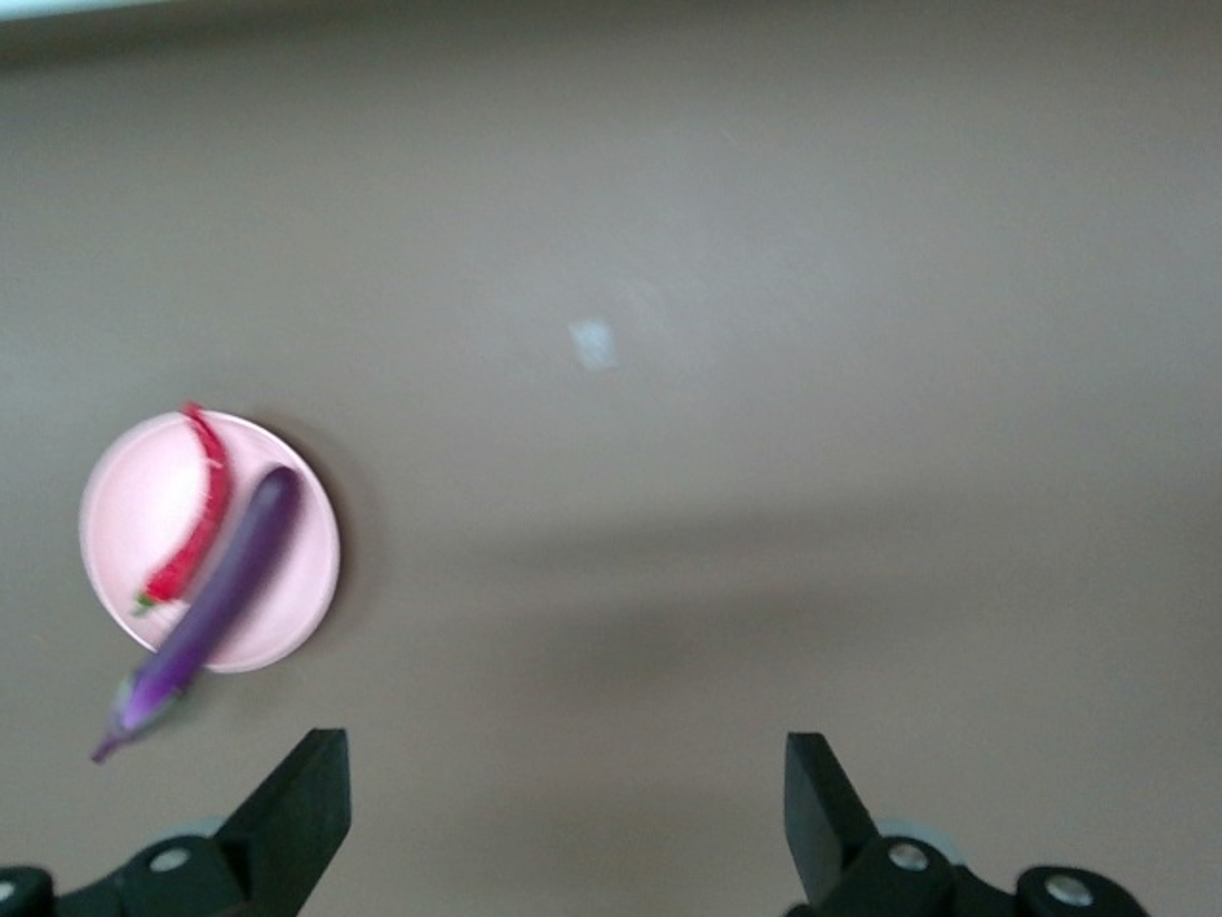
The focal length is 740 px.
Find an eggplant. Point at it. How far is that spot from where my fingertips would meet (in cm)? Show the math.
Where the fingertips would meet: at (570, 746), depth ≈ 16.4 cm
Eggplant: at (146, 696), depth ≈ 54.3 cm
Forward = object depth - fingertip depth = 54.3 - 16.4 = 37.9 cm
Right of the fingertips ≈ -33.8 cm
Down from the fingertips ≈ 10.7 cm
Total distance = √(forward² + right² + down²) = √(37.9² + (-33.8)² + 10.7²) = 51.9 cm
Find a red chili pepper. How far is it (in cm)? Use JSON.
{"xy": [167, 583], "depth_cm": 55.7}
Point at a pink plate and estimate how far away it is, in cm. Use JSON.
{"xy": [142, 501], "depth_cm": 57.4}
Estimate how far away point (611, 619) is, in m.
0.563
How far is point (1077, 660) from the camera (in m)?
0.537
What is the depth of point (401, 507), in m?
0.568
